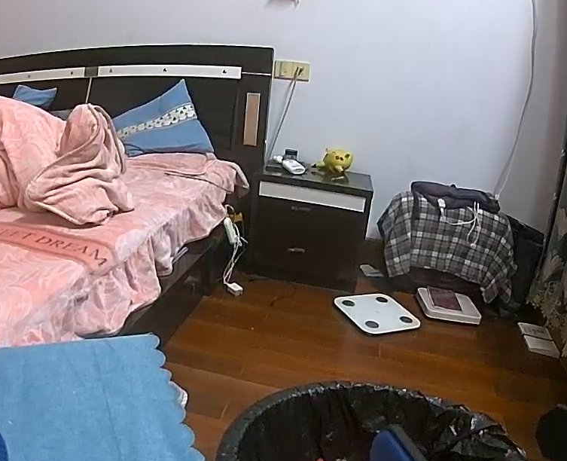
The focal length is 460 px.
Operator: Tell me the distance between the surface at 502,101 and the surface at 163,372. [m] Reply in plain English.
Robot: ~2.18 meters
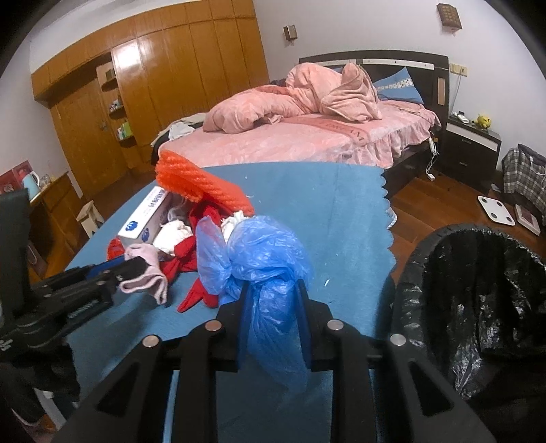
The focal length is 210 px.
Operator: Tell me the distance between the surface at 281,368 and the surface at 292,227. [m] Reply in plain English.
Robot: ~0.18 meters
